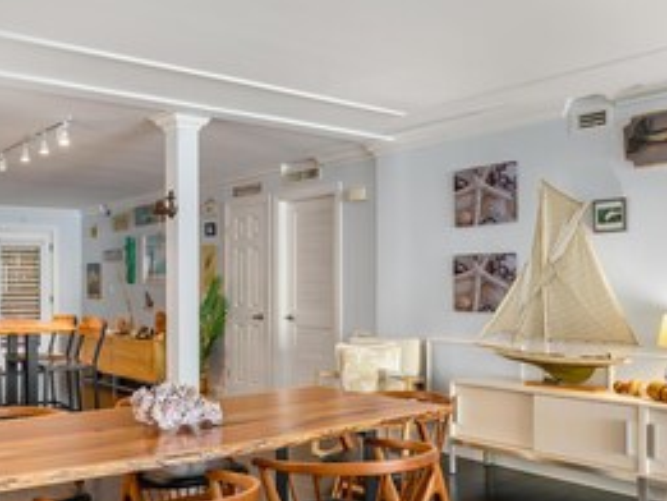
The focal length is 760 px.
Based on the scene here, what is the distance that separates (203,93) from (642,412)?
298cm

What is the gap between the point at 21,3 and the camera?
303 centimetres

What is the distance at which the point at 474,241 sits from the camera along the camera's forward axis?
17.6 feet

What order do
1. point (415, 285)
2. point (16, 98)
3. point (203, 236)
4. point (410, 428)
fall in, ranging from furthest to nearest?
point (203, 236)
point (415, 285)
point (16, 98)
point (410, 428)

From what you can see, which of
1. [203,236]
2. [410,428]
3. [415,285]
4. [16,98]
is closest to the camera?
[410,428]

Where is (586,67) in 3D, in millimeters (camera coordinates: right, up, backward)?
(1301, 951, -4274)

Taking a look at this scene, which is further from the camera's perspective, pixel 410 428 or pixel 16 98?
pixel 16 98

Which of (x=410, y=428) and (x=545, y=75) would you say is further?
(x=545, y=75)

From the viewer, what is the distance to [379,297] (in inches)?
232

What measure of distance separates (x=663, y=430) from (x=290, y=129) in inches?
117

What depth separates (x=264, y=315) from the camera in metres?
7.11

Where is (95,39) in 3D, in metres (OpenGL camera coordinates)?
(-1.12, 0.98, -3.48)

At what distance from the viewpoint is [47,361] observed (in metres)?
5.92

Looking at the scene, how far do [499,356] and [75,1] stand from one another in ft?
11.1

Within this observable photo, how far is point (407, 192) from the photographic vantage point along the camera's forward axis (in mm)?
5836

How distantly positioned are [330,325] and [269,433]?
403 centimetres

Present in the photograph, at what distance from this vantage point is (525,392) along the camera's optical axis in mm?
4519

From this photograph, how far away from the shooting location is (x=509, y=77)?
4.45 m

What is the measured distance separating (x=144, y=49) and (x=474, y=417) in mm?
2946

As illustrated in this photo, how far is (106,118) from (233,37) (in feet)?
5.58

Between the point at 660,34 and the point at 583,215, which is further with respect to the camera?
the point at 583,215

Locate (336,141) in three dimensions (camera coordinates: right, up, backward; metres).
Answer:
(-0.01, 0.83, -6.01)

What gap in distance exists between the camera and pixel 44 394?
7220 millimetres
